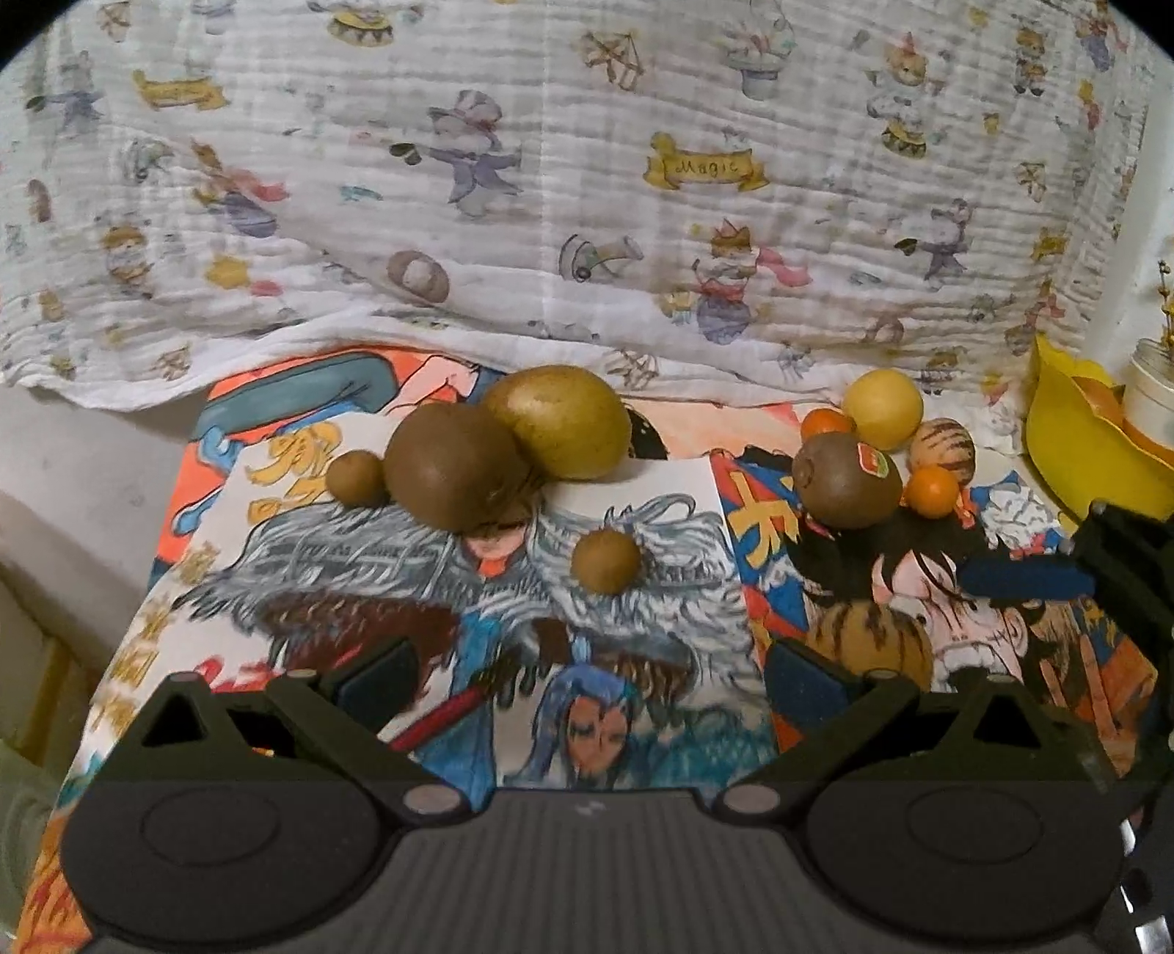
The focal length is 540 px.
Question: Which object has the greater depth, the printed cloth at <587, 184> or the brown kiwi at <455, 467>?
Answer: the printed cloth

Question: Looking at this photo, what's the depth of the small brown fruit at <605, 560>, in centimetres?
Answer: 21.5 centimetres

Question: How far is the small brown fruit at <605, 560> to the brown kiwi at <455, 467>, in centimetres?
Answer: 7.1 centimetres

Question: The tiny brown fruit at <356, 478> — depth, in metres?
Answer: 0.227 metres

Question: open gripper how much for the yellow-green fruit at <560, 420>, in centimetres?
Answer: 6.6 centimetres

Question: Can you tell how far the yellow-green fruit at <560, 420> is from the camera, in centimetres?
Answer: 24.4 centimetres

